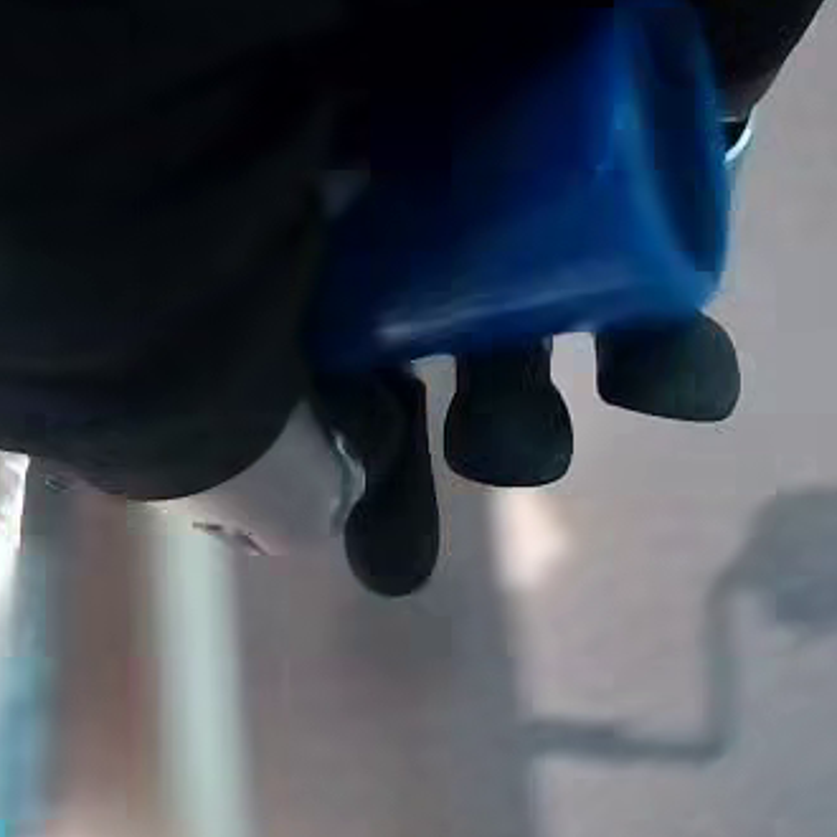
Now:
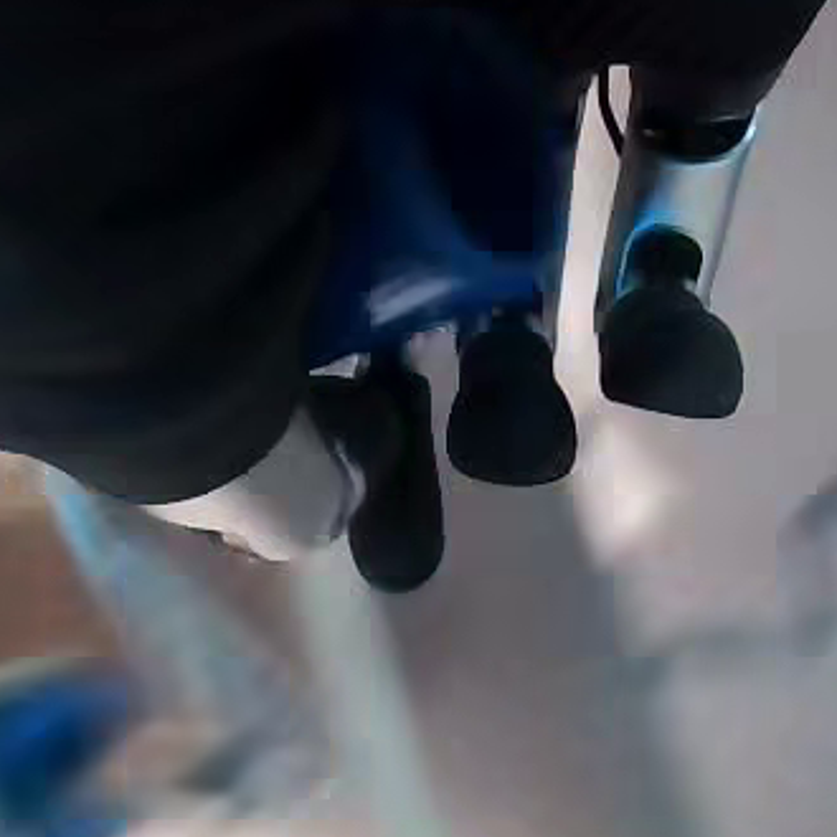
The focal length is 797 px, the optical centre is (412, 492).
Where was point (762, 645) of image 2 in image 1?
[654, 719]
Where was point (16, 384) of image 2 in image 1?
on the gripper
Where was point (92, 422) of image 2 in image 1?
on the gripper
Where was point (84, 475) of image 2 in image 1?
on the gripper
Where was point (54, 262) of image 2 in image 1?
on the gripper
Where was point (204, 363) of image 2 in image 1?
on the gripper
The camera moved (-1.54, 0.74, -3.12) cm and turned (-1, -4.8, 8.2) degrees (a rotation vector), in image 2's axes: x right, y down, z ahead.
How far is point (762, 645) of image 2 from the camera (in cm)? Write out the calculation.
Match in image 1: (654, 719)
Lens distortion: small
Without the rotation = (654, 719) rotated by (1, 4.8, -8.2) degrees = (758, 668)
Parallax in y = 668 - 645 = 23 px
Pixels from centre = 668 - 492 = 176 px
Depth = (focal length * move down - pixels from centre * move ahead) / parallax = (797 * 0.74 - 176 * (-3.12)) / 23 = (589.78 - (-549.12)) / 23 = 1138.9 / 23 = 49.5 cm
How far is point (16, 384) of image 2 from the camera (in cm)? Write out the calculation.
Match in image 1: it moves with the camera, so can't triangulate
Estimated depth ~ 5.8 cm
